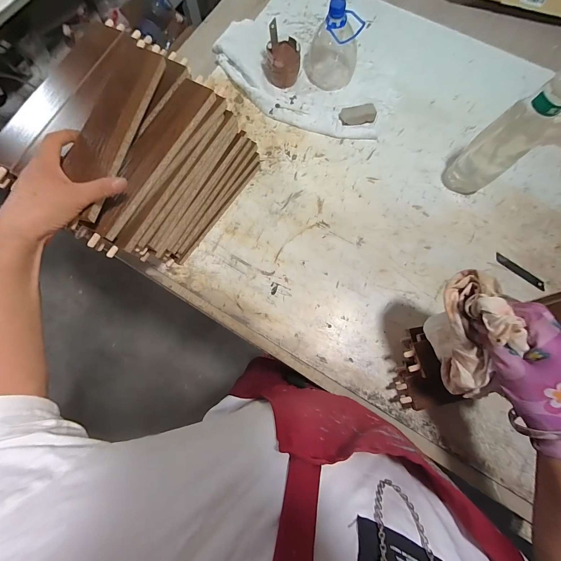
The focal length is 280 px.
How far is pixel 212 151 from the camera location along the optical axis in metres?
0.451

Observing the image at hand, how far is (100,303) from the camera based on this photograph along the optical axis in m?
1.462

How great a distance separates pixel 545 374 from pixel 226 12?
0.948m

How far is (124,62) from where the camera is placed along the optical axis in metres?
0.375

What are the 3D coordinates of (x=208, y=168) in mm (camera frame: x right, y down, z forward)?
(-119, -184, 462)

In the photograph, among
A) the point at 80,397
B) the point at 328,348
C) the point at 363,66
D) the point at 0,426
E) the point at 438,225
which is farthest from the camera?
the point at 80,397

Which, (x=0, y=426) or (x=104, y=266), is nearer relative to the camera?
(x=0, y=426)

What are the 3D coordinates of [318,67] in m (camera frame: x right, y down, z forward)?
(0.084, -0.465, 0.612)

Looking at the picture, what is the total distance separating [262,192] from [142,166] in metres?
0.245

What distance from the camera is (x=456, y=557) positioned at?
7.97 inches

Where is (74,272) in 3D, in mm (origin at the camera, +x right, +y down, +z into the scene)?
(-1084, -45, 1477)

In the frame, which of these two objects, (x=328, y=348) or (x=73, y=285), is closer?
(x=328, y=348)

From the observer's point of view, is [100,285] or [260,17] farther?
[100,285]

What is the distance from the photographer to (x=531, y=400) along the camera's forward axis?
28.1cm

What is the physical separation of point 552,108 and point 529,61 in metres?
0.386

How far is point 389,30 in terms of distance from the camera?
0.671 metres

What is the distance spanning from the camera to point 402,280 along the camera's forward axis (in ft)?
1.729

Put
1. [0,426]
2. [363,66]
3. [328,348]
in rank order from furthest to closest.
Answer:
[363,66], [328,348], [0,426]

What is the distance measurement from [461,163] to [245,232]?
41.8 centimetres

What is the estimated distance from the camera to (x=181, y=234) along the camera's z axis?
47.8 cm

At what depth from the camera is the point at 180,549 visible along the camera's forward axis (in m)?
0.157

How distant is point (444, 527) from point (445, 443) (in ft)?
0.956

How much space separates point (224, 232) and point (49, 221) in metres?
0.293
